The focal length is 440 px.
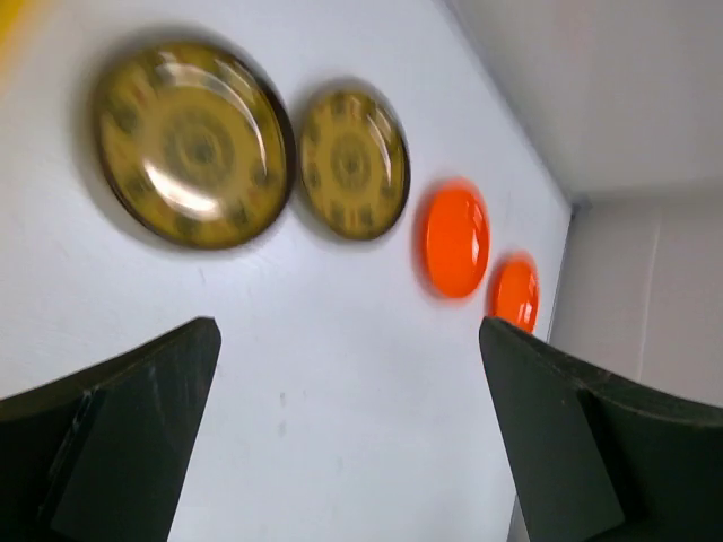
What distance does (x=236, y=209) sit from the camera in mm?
337

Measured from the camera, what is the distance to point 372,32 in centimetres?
43.5

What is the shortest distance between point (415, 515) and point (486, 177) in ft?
1.476

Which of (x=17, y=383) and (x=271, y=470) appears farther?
(x=271, y=470)

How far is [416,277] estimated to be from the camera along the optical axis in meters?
0.511

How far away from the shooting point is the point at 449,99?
0.538m

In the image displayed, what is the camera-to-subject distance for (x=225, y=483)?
34.8 centimetres

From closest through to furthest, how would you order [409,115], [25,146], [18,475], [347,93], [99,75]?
[18,475], [25,146], [99,75], [347,93], [409,115]

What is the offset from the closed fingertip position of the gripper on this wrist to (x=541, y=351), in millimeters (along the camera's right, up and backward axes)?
(49, -2, 43)

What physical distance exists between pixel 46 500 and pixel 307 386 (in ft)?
1.109

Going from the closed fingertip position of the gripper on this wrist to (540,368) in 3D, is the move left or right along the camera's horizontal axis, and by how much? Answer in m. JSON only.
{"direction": "right", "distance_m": 0.046}

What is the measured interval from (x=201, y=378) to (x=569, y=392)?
10.3 cm

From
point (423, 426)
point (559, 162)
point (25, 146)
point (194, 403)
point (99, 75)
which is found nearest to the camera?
point (194, 403)

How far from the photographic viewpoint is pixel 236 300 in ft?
1.133

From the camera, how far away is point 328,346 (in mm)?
418

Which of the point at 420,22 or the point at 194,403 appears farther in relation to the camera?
the point at 420,22

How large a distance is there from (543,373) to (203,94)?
11.99 inches

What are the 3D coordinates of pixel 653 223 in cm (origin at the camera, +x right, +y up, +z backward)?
(56.7, 10.7, -85.9)

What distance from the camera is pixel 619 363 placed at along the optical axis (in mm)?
807

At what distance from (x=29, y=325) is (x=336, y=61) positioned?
1.049ft

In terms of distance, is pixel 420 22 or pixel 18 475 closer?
pixel 18 475

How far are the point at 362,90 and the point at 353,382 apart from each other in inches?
11.29

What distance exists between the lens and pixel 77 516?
0.258 feet

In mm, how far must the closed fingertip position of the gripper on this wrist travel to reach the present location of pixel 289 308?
242

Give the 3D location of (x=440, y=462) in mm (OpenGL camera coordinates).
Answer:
(98, -240, -571)

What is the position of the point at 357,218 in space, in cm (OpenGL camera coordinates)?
(-0.7, 5.7, -43.0)

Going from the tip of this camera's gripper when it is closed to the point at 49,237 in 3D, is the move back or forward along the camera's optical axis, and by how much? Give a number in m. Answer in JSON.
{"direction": "forward", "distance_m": 0.106}
